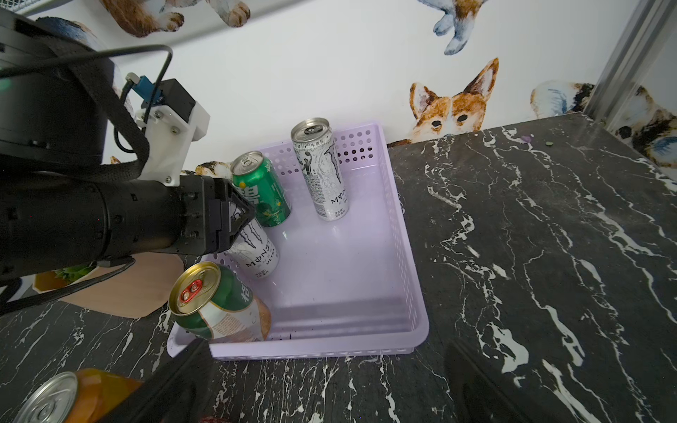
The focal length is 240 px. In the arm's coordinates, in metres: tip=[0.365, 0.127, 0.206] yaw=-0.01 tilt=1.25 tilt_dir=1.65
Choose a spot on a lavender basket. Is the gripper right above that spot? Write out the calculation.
Lavender basket: pixel (342, 295)
Where the gripper would land: (378, 416)
Error right in the picture ≈ -0.032 m
Error up in the picture ≈ 0.118 m
Picture right, in the arm's axes = (cos(yaw), sin(yaw)) = (cos(-0.01), sin(-0.01)) = (1.000, -0.010)
Picture up, in the arm's axes = (-sin(yaw), cos(yaw)) = (0.010, 1.000)
Move = error right × picture right + error up × picture up = -0.032 × (1.000, -0.010) + 0.118 × (0.010, 1.000) = (-0.031, 0.118) m
Goal = tip + move = (0.365, 0.127) + (-0.031, 0.118) = (0.334, 0.245) m
Length of the move = √((-0.031)² + 0.118²) = 0.122 m
Lined up (within 0.02 m)? 0.122 ≥ 0.02, so no
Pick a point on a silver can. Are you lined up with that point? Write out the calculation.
Silver can: pixel (311, 134)
Where the gripper would land: (378, 416)
Error right in the picture ≈ -0.037 m
Error up in the picture ≈ 0.257 m
Picture right, in the arm's axes = (cos(yaw), sin(yaw)) = (cos(-0.01), sin(-0.01)) = (1.000, -0.010)
Picture up, in the arm's axes = (-sin(yaw), cos(yaw)) = (0.010, 1.000)
Move = error right × picture right + error up × picture up = -0.037 × (1.000, -0.010) + 0.257 × (0.010, 1.000) = (-0.034, 0.257) m
Goal = tip + move = (0.365, 0.127) + (-0.034, 0.257) = (0.331, 0.384) m
Length of the move = √((-0.034)² + 0.257²) = 0.259 m
Lined up (within 0.02 m)? 0.259 ≥ 0.02, so no
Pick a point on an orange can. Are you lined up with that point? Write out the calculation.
Orange can: pixel (76, 397)
Where the gripper would land: (378, 416)
Error right in the picture ≈ -0.240 m
Error up in the picture ≈ 0.005 m
Picture right, in the arm's axes = (cos(yaw), sin(yaw)) = (cos(-0.01), sin(-0.01)) = (1.000, -0.010)
Picture up, in the arm's axes = (-sin(yaw), cos(yaw)) = (0.010, 1.000)
Move = error right × picture right + error up × picture up = -0.240 × (1.000, -0.010) + 0.005 × (0.010, 1.000) = (-0.240, 0.007) m
Goal = tip + move = (0.365, 0.127) + (-0.240, 0.007) = (0.125, 0.134) m
Length of the move = √((-0.240)² + 0.007²) = 0.240 m
Lined up (within 0.02 m)? 0.240 ≥ 0.02, so no
